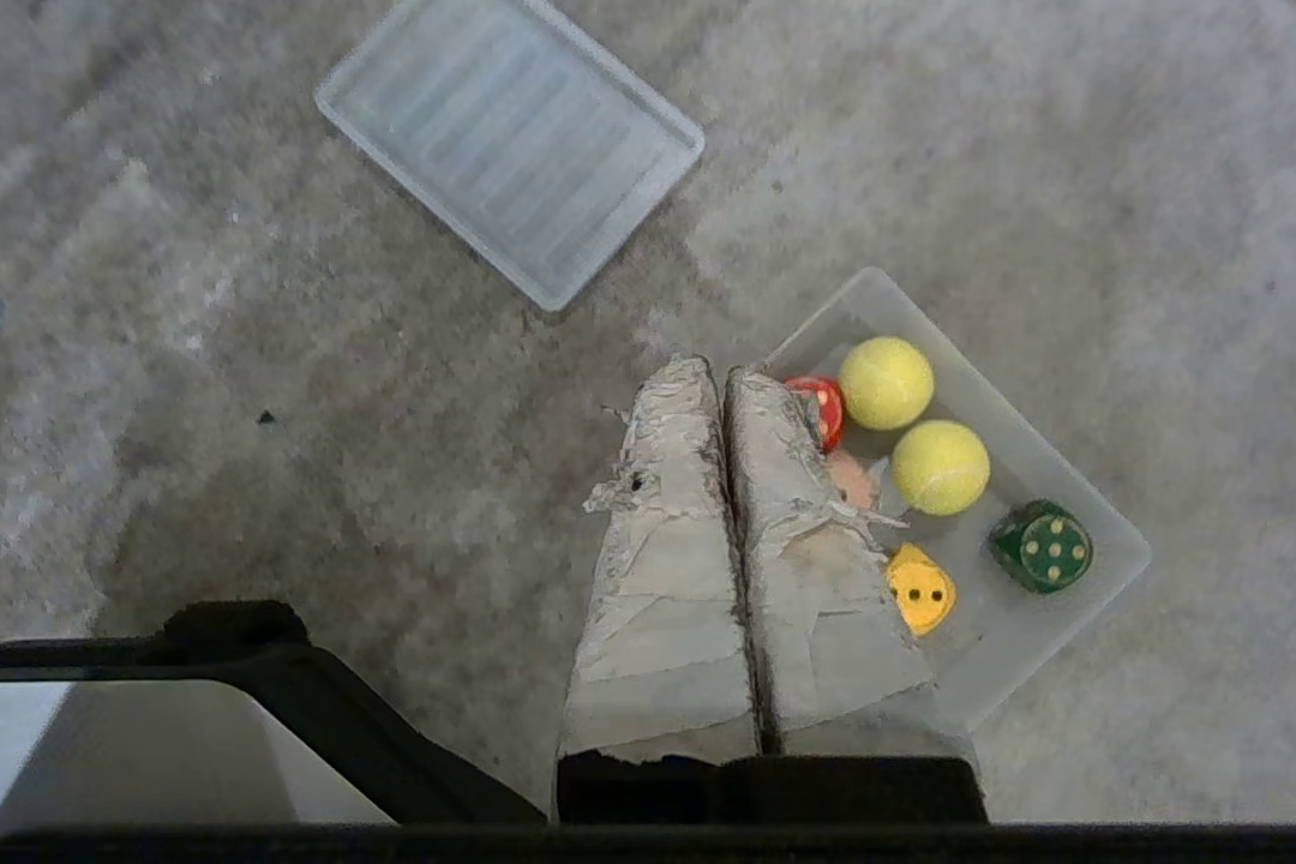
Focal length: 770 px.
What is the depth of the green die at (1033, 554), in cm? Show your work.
Real span ≈ 5.6 cm
Endpoints: (1012, 576), (1072, 516)
Span in the image = √((1072 - 1012)² + (576 - 516)²) = 85 px
Depth = focal length × real span / span in the image = 770 × 5.6 / 85 = 50.7 cm
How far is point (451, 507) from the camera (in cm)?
58.9
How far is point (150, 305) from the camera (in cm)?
61.8
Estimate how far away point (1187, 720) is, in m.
0.54
